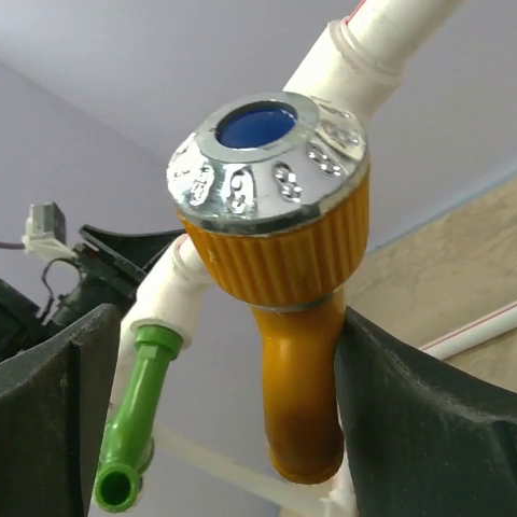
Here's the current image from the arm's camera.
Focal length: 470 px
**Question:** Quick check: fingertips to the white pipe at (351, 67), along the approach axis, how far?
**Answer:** 7.0 cm

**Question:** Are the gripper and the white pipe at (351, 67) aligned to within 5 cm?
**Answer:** no

